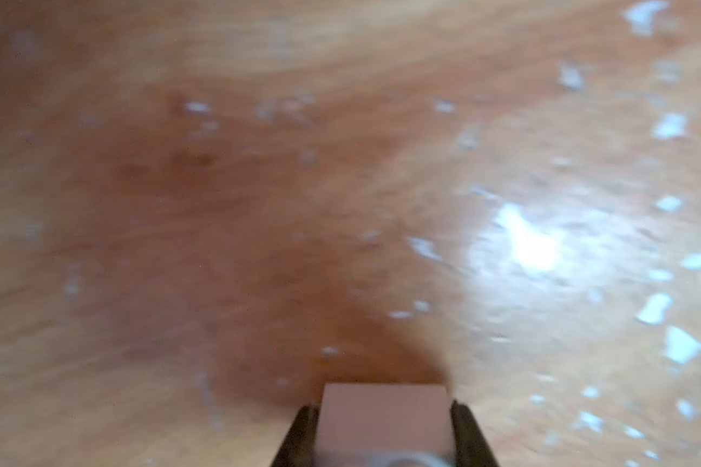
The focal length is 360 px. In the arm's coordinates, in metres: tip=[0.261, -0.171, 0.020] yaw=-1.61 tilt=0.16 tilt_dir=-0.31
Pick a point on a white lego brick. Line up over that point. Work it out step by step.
White lego brick: pixel (383, 466)
Going straight down, the gripper lands at: (378, 423)
Error right in the picture: about 0.001 m
Error up in the picture: about 0.005 m, after correcting for the viewing angle (in raw pixels, the point is below the landing spot)
Picture right, in the arm's axes = (cos(yaw), sin(yaw)) = (cos(-1.61), sin(-1.61)) = (-0.039, -0.999)
Picture up, in the arm's axes = (-sin(yaw), cos(yaw)) = (0.999, -0.039)
Move = error right * picture right + error up * picture up = 0.001 * (-0.039, -0.999) + 0.005 * (0.999, -0.039) = (0.005, -0.001) m
New position = tip + move = (0.261, -0.171) + (0.005, -0.001) = (0.266, -0.172) m
Length of the move = sqrt(0.005^2 + (-0.001)^2) = 0.005 m
Lined up before the move (within 0.02 m)? 0.005 < 0.02, so yes
